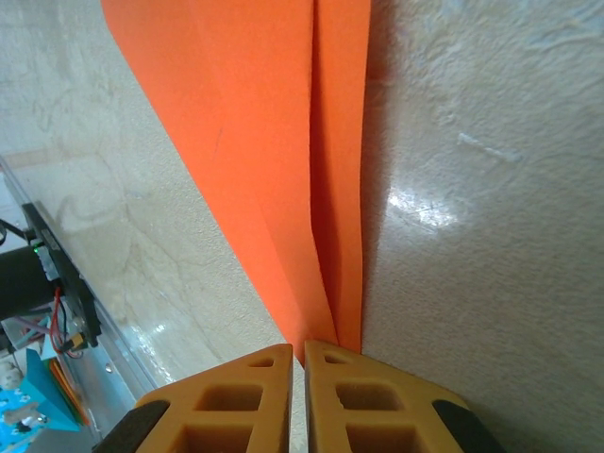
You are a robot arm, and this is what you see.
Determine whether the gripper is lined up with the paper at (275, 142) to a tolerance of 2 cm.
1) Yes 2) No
2
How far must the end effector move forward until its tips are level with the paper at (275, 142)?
0.6 cm.
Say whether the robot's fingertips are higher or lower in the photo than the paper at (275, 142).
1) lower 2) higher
1
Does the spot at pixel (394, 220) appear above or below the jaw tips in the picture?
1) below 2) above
2
